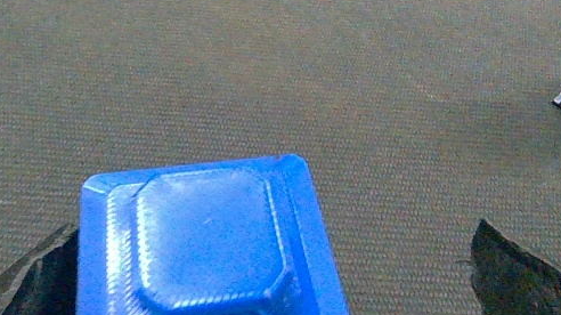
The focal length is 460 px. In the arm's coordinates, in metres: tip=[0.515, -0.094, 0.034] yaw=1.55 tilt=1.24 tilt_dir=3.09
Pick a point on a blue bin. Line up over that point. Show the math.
Blue bin: pixel (211, 297)
Where the gripper would land: (280, 245)
Error right in the picture ≈ -0.015 m
Error up in the picture ≈ -0.023 m
Picture right, in the arm's axes = (cos(yaw), sin(yaw)) = (cos(1.55), sin(1.55)) = (0.021, 1.000)
Picture up, in the arm's axes = (-sin(yaw), cos(yaw)) = (-1.000, 0.021)
Move = error right × picture right + error up × picture up = -0.015 × (0.021, 1.000) + (-0.023) × (-1.000, 0.021) = (0.023, -0.015) m
Target = tip + move = (0.515, -0.094) + (0.023, -0.015) = (0.538, -0.109) m
Length of the move = √(0.023² + (-0.015)²) = 0.027 m
Already lined up (within 0.02 m)? 0.027 ≥ 0.02, so no
